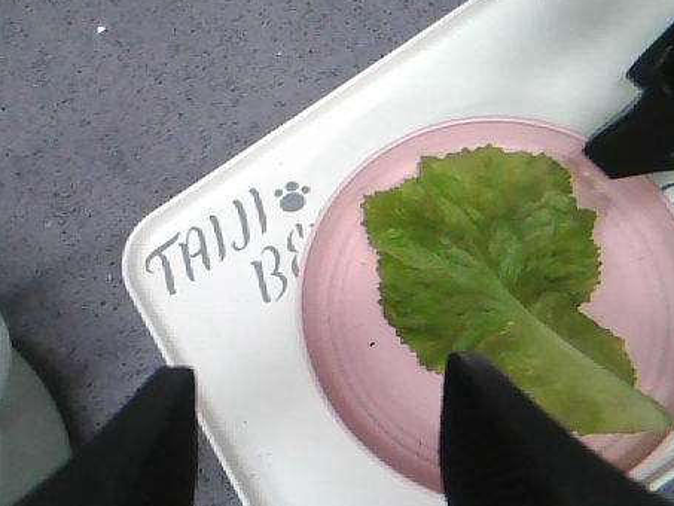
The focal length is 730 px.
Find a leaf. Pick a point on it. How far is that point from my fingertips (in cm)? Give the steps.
Where the fingertips would meet: at (316, 406), depth: about 12.0 cm
Leaf: at (488, 255), depth: about 37.7 cm
Ahead = object depth - fingertip depth = 37.7 - 12.0 = 25.7 cm
Right of the fingertips: about 8.9 cm
Down from the fingertips: about -1.4 cm
Straight-line distance = sqrt(ahead^2 + right^2 + down^2) = sqrt(25.7^2 + 8.9^2 + (-1.4)^2) = 27.2 cm
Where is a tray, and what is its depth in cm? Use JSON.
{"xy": [542, 46], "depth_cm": 43.4}
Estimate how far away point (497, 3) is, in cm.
44.8
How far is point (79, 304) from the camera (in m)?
0.44
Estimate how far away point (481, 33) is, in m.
0.44
